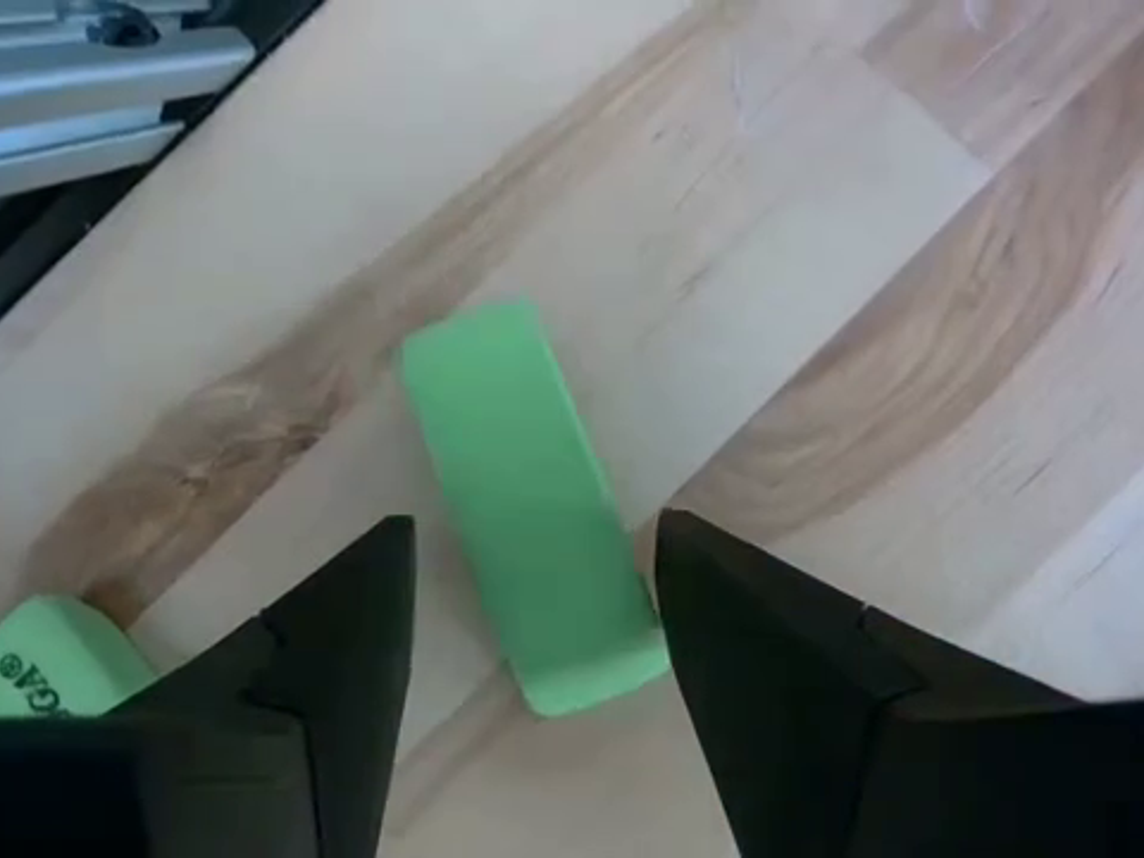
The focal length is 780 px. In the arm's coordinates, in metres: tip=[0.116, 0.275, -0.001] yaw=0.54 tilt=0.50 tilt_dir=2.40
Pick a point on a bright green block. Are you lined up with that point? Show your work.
Bright green block: at (525, 506)
Going straight down, the gripper lands at: (553, 556)
Offset right in the image ~ -0.003 m
Offset up in the image ~ 0.007 m
Image right, in the arm's axes = (cos(yaw), sin(yaw)) = (cos(0.54), sin(0.54)) = (0.858, 0.514)
Image up, in the arm's axes = (-sin(yaw), cos(yaw)) = (-0.514, 0.858)
Move = offset right * image right + offset up * image up = -0.003 * (0.858, 0.514) + 0.007 * (-0.514, 0.858) = (-0.006, 0.004) m
Goal = tip + move = (0.116, 0.275) + (-0.006, 0.004) = (0.110, 0.279) m
Distance to move = sqrt((-0.006)**2 + 0.004**2) = 0.007 m
Lined up (within 0.02 m)? 0.007 < 0.02, so yes
